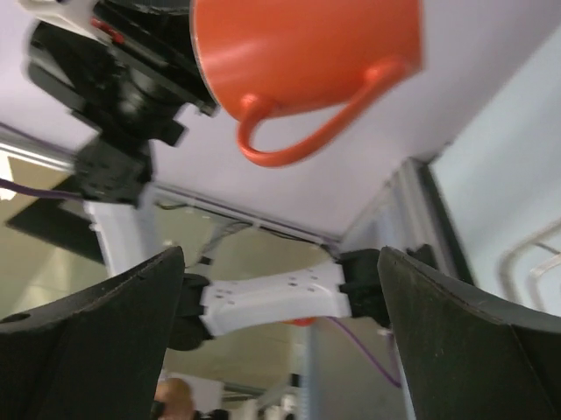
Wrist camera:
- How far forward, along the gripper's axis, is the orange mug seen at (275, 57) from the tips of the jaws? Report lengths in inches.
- 2.8 inches
